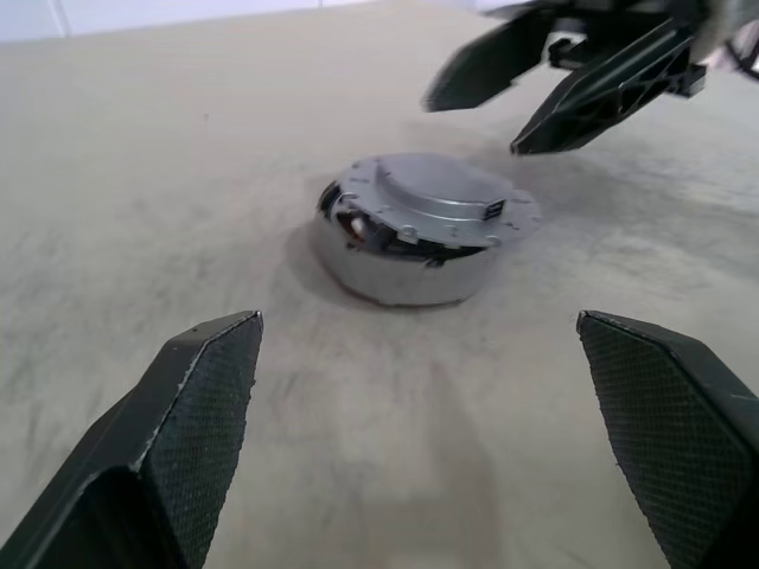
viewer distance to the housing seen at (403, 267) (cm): 18.4
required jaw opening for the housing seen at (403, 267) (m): 0.094
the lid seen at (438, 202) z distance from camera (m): 0.185
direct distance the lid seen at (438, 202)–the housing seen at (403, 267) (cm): 2.9
